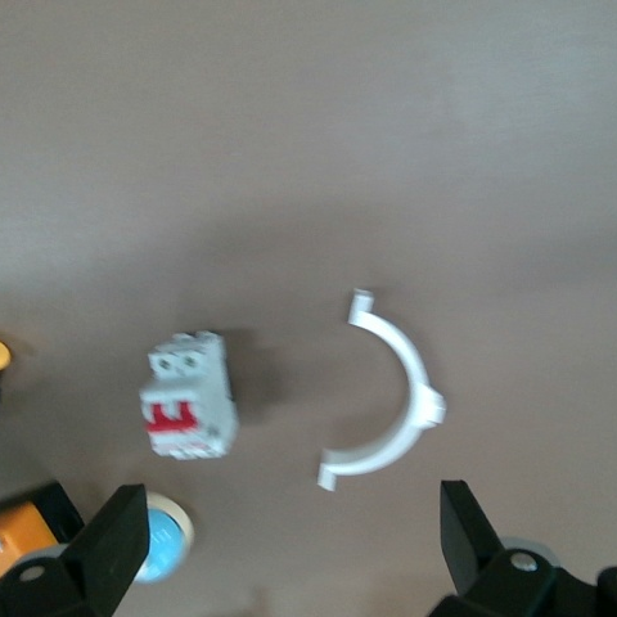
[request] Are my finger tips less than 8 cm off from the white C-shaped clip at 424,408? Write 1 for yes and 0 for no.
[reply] 0
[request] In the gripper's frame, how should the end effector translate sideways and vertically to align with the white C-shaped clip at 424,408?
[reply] 8.1 cm right; 3.0 cm down
